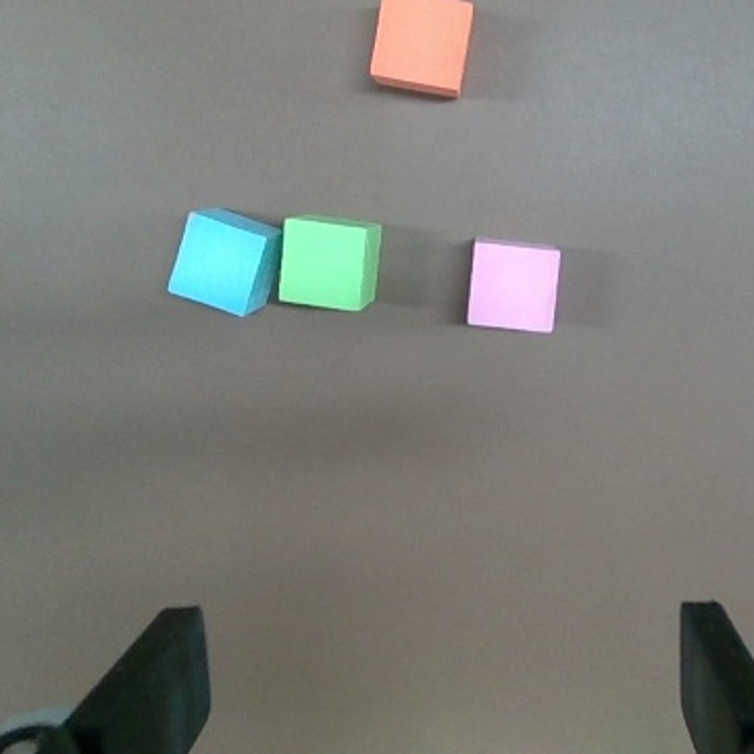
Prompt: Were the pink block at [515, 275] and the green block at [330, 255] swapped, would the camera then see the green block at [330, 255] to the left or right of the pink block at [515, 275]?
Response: right

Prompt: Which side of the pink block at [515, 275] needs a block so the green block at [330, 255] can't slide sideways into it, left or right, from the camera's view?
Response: left

